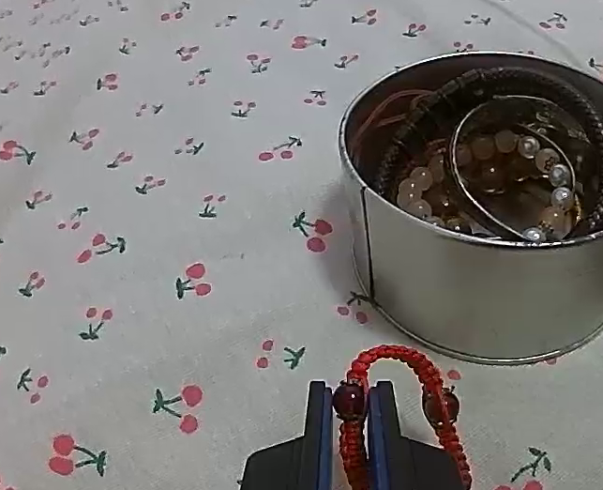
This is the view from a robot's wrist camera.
<question>Which one is more in the foreground, the surface at (169, 326) or the surface at (376, 398)?</question>
<answer>The surface at (376, 398)</answer>
<question>Quick check: how far is the surface at (13, 218) from the surface at (260, 99)?</question>
<answer>Approximately 12.3 cm</answer>
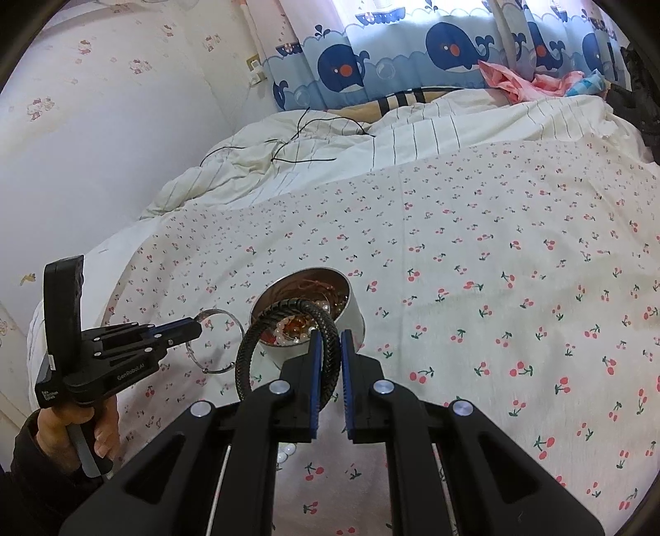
<question>Which one is more in the foreground, the surface at (166, 89) or the surface at (361, 159)?</question>
<answer>The surface at (361, 159)</answer>
<question>Quick check: how far is the surface at (361, 159) from the surface at (377, 128)?</question>
<answer>Approximately 30.2 cm</answer>
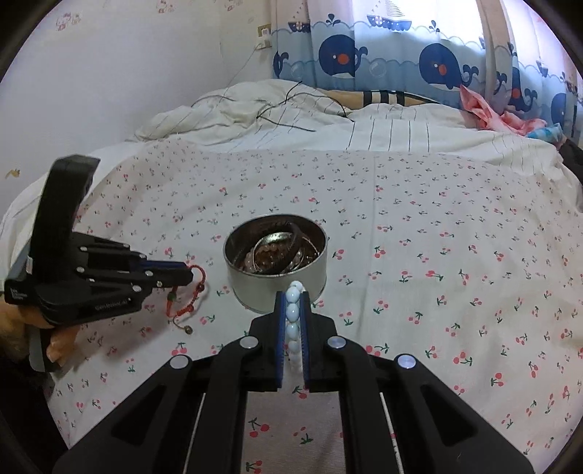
<question>Which one is more in the foreground, the surface at (156, 109) or the surface at (310, 336)?</question>
<answer>The surface at (310, 336)</answer>
<question>Quick check: how far is the surface at (119, 261) from the surface at (336, 216)?</question>
<answer>Approximately 26.5 cm</answer>
